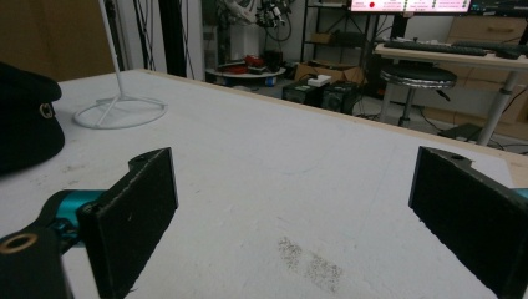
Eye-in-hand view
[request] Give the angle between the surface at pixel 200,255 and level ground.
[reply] 0°
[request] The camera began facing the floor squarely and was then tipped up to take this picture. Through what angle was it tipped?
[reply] 63°
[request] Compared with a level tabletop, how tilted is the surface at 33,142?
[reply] 76°
